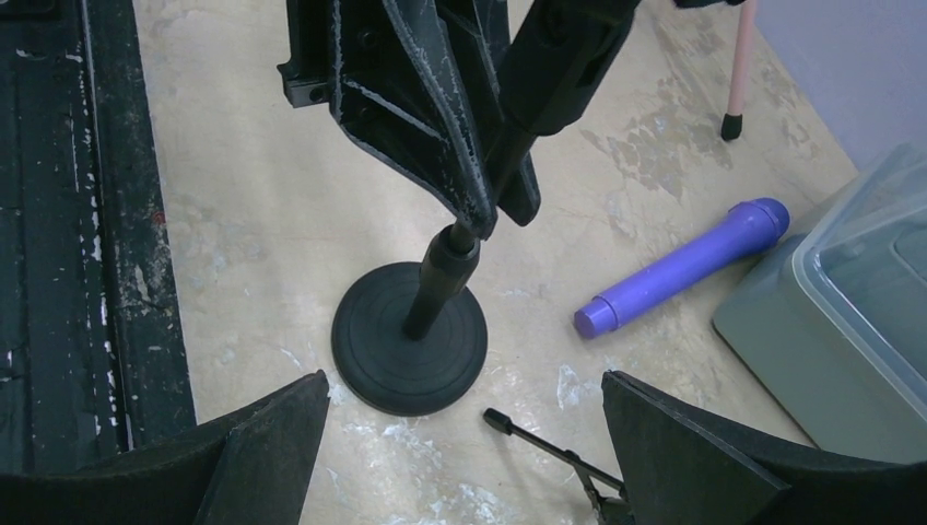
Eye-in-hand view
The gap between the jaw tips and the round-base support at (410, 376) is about 18 centimeters.
